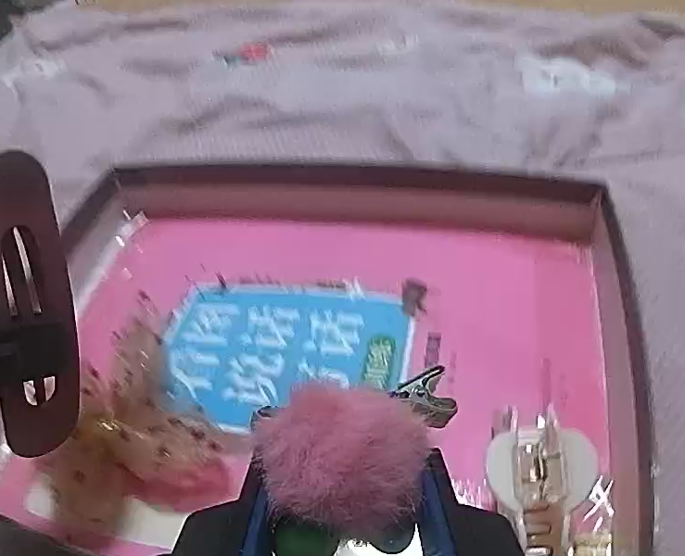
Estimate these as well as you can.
- distance camera to point 438,261 (cm): 30.3
- distance camera to point 90,119 (cm): 45.8
- distance camera to the pink fluffy pom-pom hair clip at 338,461 (cm): 9.9
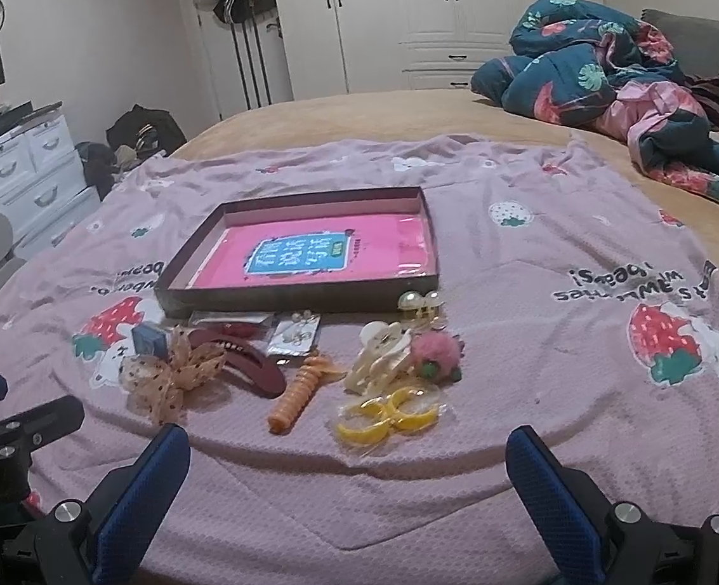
- distance camera to the orange spiral clip at 298,396 (cm): 28.6
- distance camera to the shallow dark box at 287,298 (cm): 37.2
- distance camera to the pink pompom at 437,354 (cm): 28.6
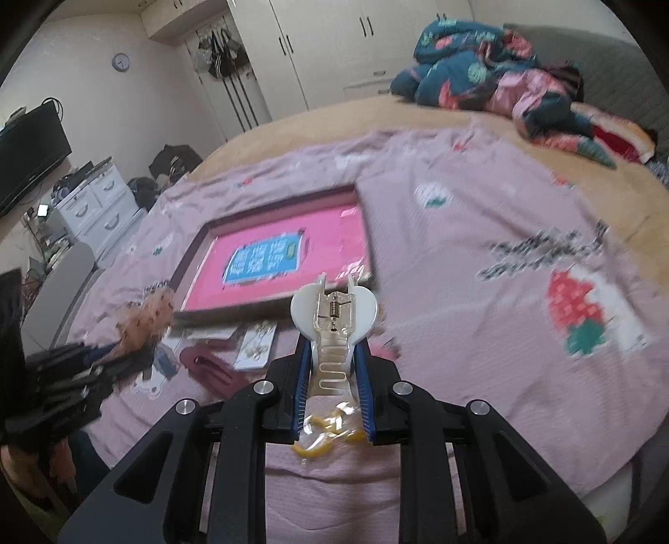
- distance camera to point 139,214 (cm): 130.7
- distance camera to point 269,272 (cm): 35.7
- distance camera to point 483,154 (cm): 44.2
